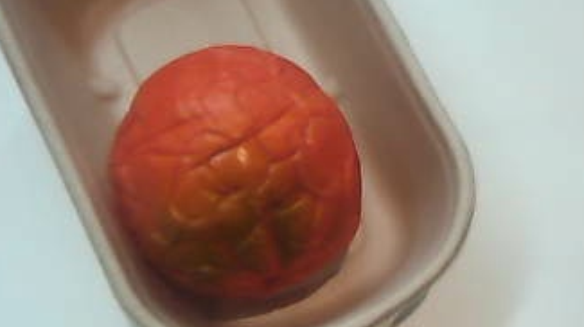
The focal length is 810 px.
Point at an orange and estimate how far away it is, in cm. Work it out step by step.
Pixel: (234, 169)
Endpoints: (198, 51), (273, 296)
Size in the image = sqrt((273 - 198)^2 + (296 - 51)^2) = 256 px
Actual size ≈ 7.4 cm
Distance from the camera = focal length * actual size / size in the image = 810 * 7.4 / 256 = 23.4 cm
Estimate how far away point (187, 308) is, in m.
0.254
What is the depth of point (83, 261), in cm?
28.0
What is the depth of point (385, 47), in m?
0.261
